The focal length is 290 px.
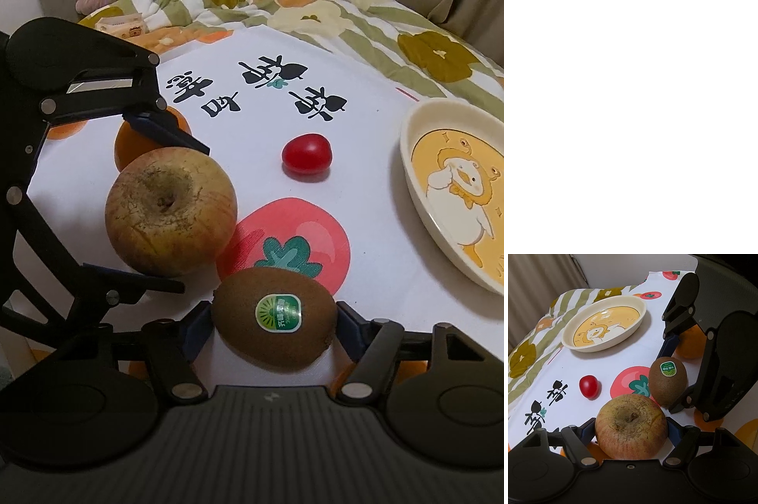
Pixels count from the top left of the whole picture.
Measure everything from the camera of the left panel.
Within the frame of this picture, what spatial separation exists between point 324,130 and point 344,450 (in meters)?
0.23

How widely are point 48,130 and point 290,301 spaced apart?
0.12m

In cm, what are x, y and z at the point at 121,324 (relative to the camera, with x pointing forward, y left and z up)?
(16.4, 8.2, -4.6)

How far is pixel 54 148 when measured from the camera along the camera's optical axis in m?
0.23

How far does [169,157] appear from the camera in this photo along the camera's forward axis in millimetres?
134

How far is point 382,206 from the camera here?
0.625ft

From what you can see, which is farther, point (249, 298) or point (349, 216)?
point (349, 216)

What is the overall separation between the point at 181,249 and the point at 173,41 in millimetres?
792

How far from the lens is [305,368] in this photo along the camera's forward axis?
0.15m

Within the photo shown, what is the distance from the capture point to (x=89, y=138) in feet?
0.76

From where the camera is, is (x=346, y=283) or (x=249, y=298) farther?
(x=346, y=283)

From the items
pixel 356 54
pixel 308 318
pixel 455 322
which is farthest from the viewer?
pixel 356 54

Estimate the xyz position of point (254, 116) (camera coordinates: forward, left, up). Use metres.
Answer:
(0.230, 0.000, 0.117)

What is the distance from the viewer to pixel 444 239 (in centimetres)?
14.4

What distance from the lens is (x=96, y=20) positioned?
554 mm

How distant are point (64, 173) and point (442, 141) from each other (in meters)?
0.34

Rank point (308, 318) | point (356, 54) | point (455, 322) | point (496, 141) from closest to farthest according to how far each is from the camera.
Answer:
point (308, 318) → point (455, 322) → point (496, 141) → point (356, 54)

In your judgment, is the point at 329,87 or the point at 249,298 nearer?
the point at 249,298

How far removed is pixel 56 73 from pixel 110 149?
5.73 inches

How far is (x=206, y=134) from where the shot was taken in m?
0.22

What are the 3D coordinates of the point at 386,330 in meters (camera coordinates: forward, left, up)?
(0.088, -0.045, -0.027)

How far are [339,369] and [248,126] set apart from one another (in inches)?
7.70

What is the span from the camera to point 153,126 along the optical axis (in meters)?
0.13
